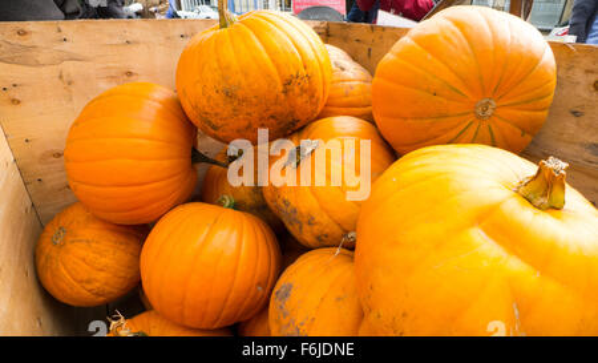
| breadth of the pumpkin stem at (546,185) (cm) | 5.3 |
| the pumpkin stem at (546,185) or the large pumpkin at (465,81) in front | pumpkin stem |
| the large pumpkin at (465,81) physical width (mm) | 352 |
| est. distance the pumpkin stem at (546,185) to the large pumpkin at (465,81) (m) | 0.281 |
